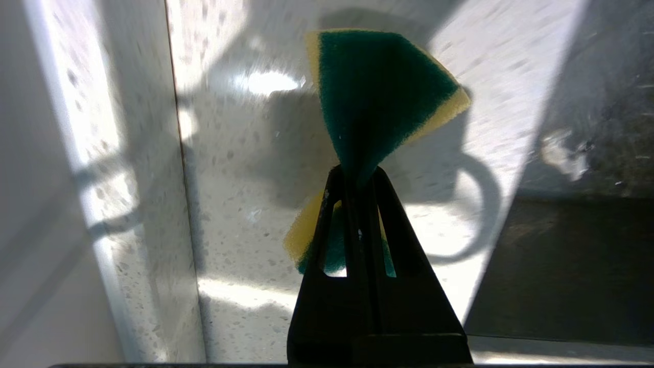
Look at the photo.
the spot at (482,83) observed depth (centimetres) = 15
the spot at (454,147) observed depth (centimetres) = 17
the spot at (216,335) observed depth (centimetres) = 22
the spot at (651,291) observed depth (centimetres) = 26
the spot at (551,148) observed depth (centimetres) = 39
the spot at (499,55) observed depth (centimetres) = 15
